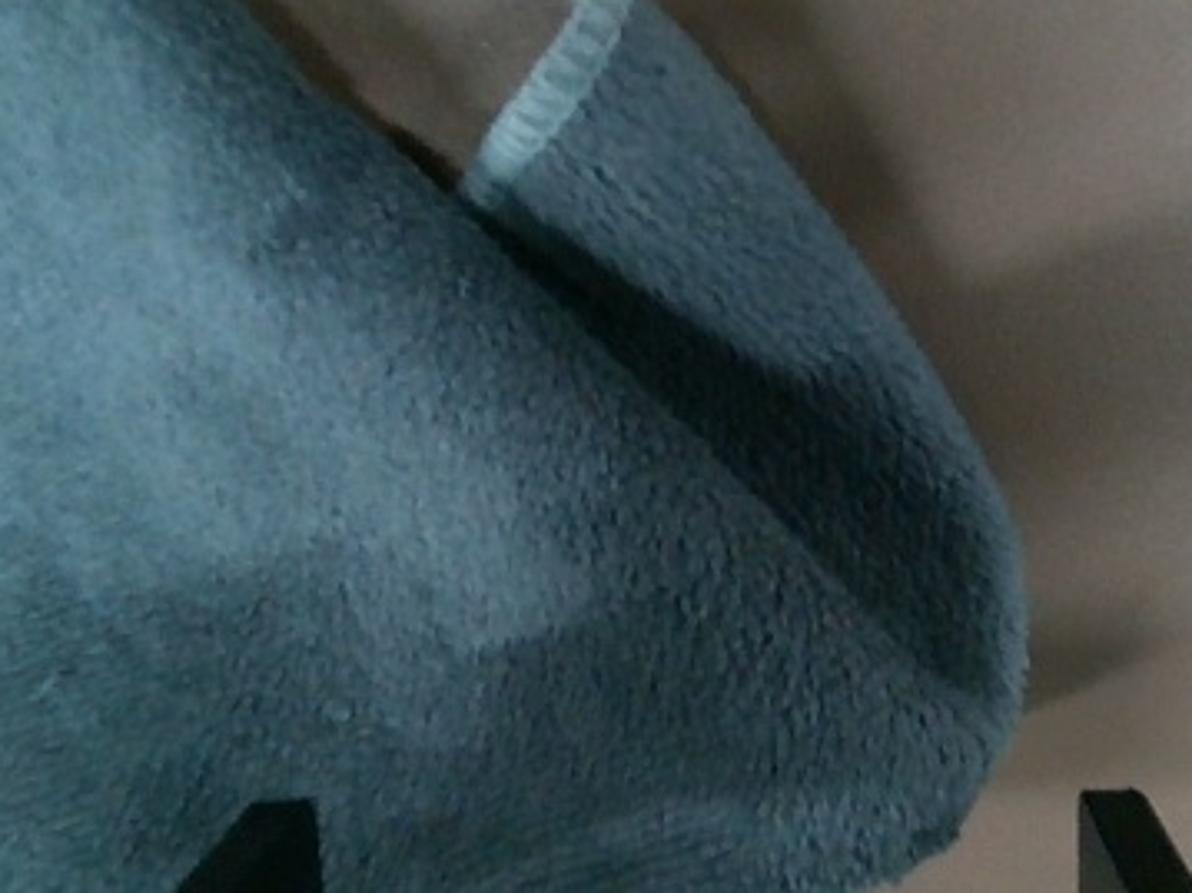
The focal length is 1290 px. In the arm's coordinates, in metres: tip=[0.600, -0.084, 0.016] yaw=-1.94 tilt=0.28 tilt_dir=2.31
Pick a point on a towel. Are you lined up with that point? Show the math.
Towel: at (536, 519)
Spot straight below the gripper: (707, 811)
Offset right in the image ~ -0.021 m
Offset up in the image ~ 0.038 m
Image right, in the arm's axes = (cos(yaw), sin(yaw)) = (cos(-1.94), sin(-1.94)) = (-0.361, -0.933)
Image up, in the arm's axes = (-sin(yaw), cos(yaw)) = (0.933, -0.361)
Move = offset right * image right + offset up * image up = -0.021 * (-0.361, -0.933) + 0.038 * (0.933, -0.361) = (0.043, 0.006) m
Goal = tip + move = (0.600, -0.084) + (0.043, 0.006) = (0.643, -0.078) m
Length of the move = sqrt(0.043**2 + 0.006**2) = 0.043 m
Lined up (within 0.02 m)? 0.043 >= 0.02, so no
